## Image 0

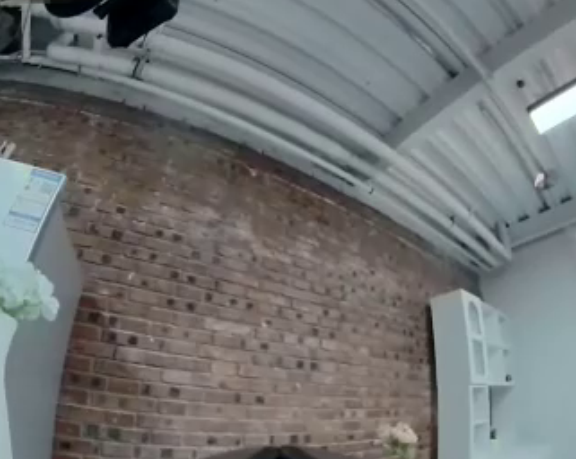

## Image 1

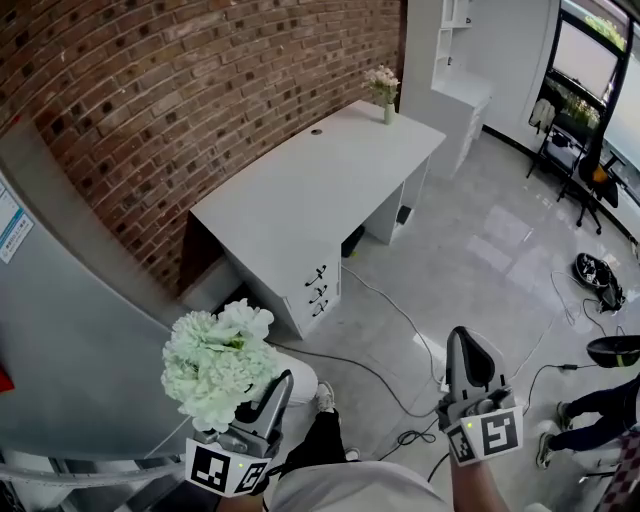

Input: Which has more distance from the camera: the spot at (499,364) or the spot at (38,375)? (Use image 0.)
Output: The spot at (499,364)
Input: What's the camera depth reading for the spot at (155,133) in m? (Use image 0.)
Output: 1.37 meters
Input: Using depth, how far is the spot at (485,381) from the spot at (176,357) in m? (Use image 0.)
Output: 1.93 meters
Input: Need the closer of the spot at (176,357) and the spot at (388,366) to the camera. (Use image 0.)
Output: The spot at (176,357)
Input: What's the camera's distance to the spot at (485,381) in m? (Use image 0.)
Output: 1.40 meters
